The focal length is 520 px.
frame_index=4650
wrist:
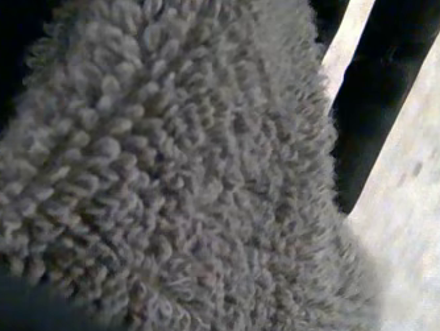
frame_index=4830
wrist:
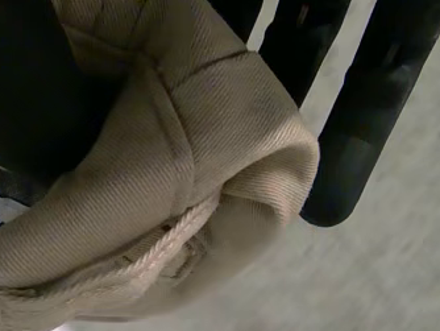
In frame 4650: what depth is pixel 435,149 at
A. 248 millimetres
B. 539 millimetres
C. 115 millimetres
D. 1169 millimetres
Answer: B
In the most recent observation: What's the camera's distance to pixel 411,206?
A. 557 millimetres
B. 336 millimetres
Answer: A
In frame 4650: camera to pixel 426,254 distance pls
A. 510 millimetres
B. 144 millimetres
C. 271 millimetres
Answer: A
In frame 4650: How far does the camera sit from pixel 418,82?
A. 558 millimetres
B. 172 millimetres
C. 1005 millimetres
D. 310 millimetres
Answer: A
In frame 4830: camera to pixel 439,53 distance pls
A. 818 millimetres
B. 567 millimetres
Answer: B
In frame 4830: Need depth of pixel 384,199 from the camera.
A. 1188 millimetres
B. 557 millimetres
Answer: B
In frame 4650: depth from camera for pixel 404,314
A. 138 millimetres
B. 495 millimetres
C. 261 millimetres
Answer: B
